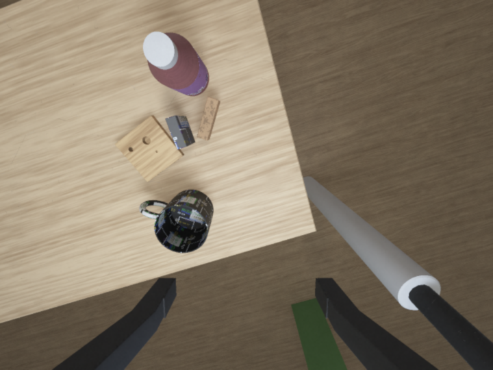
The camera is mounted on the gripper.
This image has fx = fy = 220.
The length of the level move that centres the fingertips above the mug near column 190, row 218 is 5 inches.
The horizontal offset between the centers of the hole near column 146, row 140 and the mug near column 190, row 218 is 6 inches.
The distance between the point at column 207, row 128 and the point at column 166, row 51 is 5 inches.
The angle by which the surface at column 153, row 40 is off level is 0 deg.
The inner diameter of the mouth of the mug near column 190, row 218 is 3 inches.
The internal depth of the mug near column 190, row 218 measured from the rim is 3 inches.
